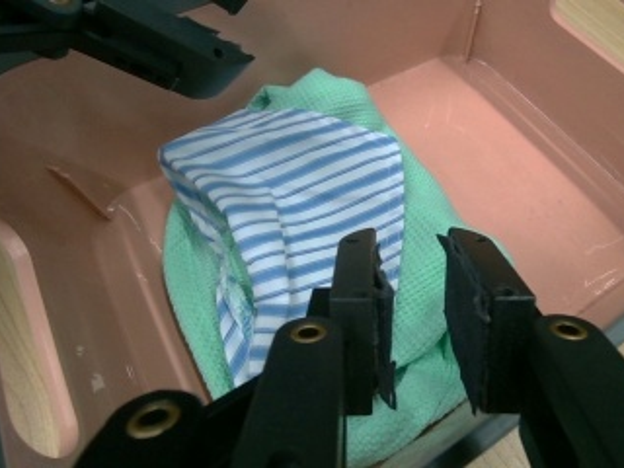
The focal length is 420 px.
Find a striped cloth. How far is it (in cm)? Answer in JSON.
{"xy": [285, 176], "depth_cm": 19.4}
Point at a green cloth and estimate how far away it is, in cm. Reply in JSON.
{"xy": [328, 94], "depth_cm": 20.1}
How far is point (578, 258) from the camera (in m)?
0.205
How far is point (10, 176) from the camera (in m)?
0.164
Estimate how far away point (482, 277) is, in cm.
8.1
